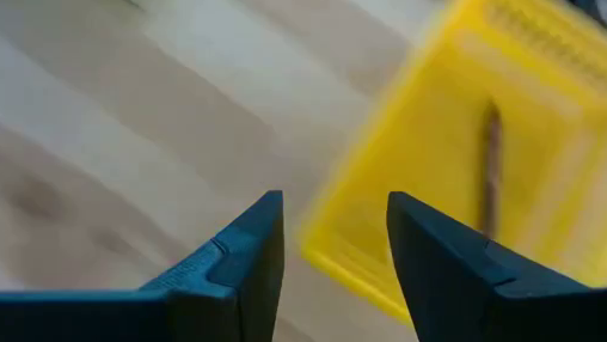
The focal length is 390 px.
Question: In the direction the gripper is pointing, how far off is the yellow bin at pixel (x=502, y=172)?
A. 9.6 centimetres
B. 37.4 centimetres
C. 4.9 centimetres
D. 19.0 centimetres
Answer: A

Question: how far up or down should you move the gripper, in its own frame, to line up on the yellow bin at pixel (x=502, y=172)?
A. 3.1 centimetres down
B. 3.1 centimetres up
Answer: A

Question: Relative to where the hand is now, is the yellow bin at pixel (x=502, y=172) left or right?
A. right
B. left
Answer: A

